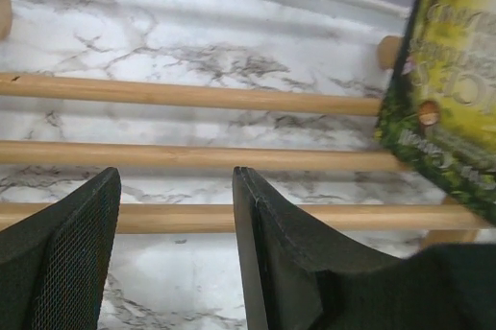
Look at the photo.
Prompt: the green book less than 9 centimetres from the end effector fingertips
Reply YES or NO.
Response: NO

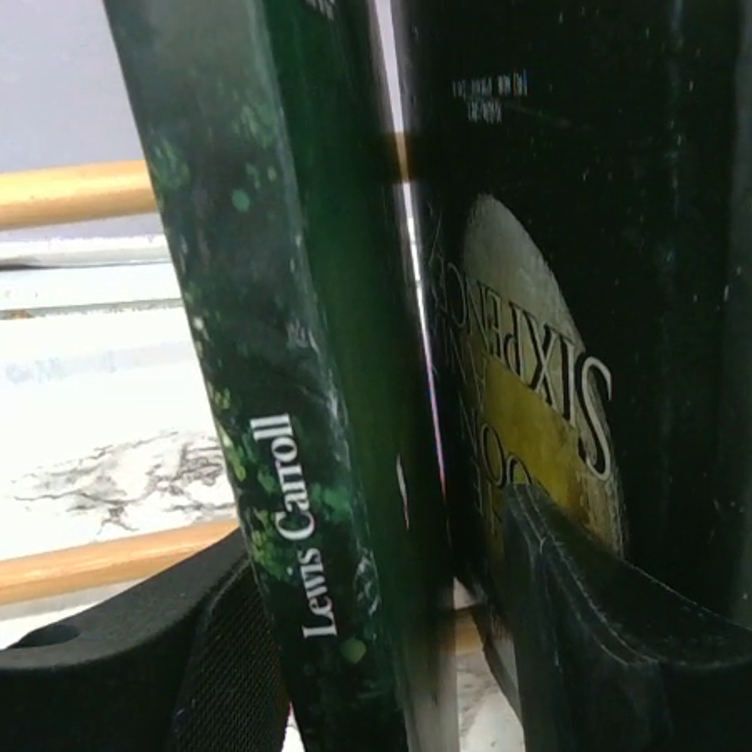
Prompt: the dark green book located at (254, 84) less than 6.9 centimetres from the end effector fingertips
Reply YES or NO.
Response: NO

